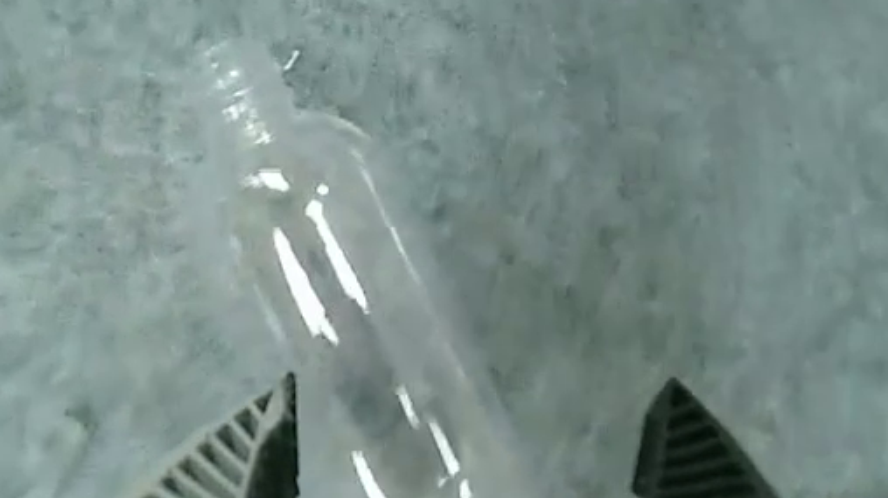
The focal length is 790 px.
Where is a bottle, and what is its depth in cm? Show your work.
Pixel: (346, 292)
Edges: (298, 359), (436, 291)
Span in pixels = √((436 − 298)² + (359 − 291)²) = 154 px
Physical span ≈ 3.3 cm
Depth = focal length × physical span ÷ span in pixels = 790 × 3.3 ÷ 154 = 16.9 cm
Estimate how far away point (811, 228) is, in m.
0.180
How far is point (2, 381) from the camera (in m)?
0.159
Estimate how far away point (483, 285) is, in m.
0.171
